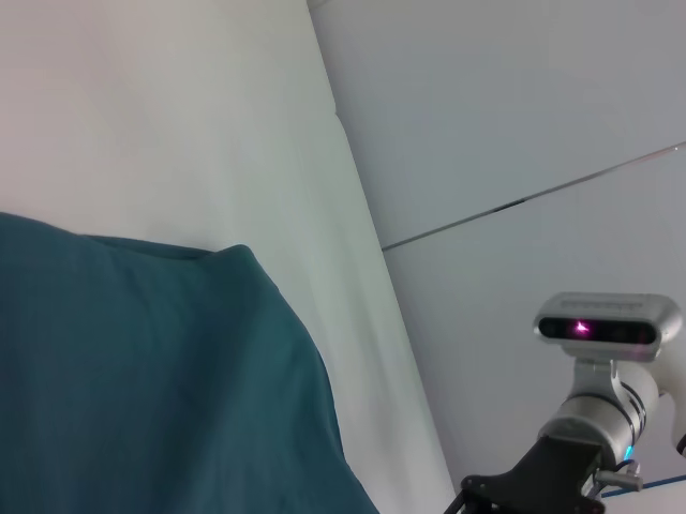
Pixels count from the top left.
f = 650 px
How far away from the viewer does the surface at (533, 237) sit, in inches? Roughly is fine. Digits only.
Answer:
33
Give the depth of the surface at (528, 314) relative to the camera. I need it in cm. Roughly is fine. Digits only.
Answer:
84
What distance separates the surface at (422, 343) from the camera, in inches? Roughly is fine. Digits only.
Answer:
35
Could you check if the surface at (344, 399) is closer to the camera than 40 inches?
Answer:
yes
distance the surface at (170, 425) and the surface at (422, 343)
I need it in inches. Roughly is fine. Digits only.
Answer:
24
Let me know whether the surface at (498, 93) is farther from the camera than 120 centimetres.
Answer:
no
